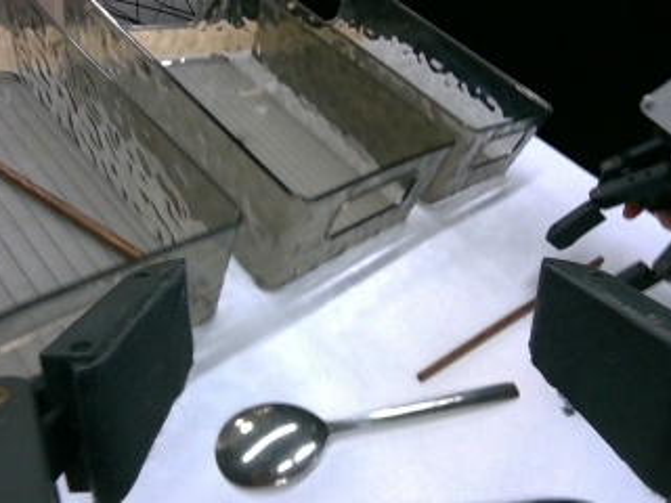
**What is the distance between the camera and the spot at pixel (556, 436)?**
26.8 cm

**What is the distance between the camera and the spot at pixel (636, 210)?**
35.3 cm

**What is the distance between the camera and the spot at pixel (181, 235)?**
24.5 cm

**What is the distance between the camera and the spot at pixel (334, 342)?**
26.3 cm

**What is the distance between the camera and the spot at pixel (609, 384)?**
7.8 cm

